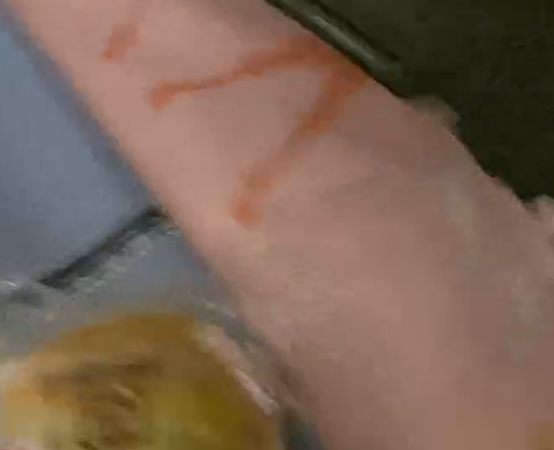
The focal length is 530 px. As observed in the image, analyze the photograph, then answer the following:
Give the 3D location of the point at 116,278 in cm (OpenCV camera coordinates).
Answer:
(-4.5, 1.5, 14.4)

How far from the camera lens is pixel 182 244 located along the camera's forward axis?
0.153 meters

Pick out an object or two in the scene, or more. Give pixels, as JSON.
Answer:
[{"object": "pink cloth", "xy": [339, 195]}]

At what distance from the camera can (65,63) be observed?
187 millimetres

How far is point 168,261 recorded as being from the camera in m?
0.149

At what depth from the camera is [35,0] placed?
0.673 feet

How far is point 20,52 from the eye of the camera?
0.191 metres

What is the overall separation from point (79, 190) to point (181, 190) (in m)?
0.033

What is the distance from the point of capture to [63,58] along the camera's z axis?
7.41 inches

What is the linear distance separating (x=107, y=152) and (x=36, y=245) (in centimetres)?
4.0

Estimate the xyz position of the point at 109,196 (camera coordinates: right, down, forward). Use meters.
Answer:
(-0.051, -0.010, 0.159)

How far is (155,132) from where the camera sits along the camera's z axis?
166 mm

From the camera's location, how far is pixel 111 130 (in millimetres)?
172

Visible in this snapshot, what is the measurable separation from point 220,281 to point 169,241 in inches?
0.78

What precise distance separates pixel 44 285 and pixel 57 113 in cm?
7.0
